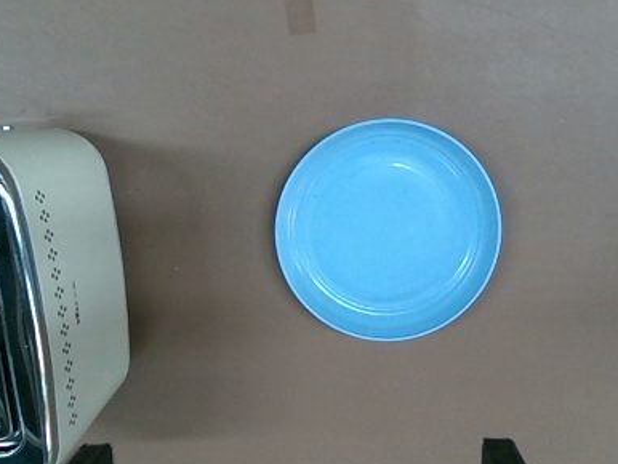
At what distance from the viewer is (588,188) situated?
1.805 ft

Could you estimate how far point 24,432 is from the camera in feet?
1.353

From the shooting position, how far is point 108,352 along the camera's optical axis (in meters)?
0.509

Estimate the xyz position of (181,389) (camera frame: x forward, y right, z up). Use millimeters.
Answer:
(593, -119, -148)

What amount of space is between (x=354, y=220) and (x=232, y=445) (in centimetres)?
24.9

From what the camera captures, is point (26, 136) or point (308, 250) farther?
point (308, 250)

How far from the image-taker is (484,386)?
58.7 cm

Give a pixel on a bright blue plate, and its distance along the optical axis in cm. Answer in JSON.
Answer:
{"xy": [388, 232], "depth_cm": 55.4}

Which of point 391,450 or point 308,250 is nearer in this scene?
point 308,250

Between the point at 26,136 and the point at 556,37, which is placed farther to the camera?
the point at 556,37

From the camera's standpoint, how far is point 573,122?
1.769 ft

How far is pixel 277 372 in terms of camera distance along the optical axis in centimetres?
58.8

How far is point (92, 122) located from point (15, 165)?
15.9 centimetres

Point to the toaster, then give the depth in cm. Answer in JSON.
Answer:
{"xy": [50, 295], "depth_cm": 41.3}

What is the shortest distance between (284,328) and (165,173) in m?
0.177

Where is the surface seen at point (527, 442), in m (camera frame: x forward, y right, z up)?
(0.597, 0.214, -0.206)

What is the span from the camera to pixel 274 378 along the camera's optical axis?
0.589 metres

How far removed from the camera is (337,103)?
1.773 ft

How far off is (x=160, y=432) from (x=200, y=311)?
0.421ft
